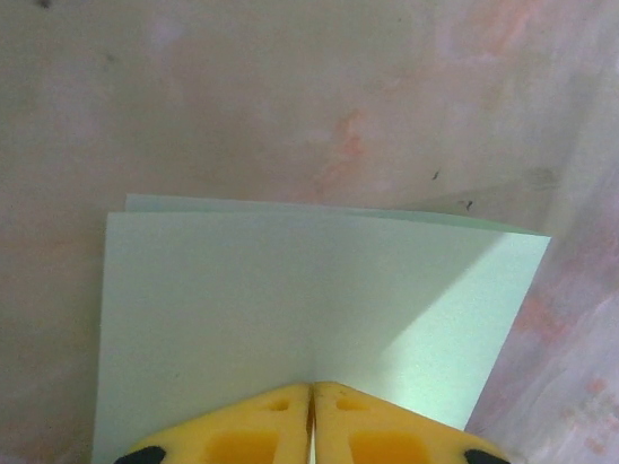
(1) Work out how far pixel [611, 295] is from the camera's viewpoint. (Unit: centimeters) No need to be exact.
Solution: 20
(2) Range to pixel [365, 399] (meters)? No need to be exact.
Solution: 0.08
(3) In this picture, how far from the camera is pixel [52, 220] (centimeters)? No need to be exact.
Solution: 5
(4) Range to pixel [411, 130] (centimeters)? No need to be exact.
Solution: 9
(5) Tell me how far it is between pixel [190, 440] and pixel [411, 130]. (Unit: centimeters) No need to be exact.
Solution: 7
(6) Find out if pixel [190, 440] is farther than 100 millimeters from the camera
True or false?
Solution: false
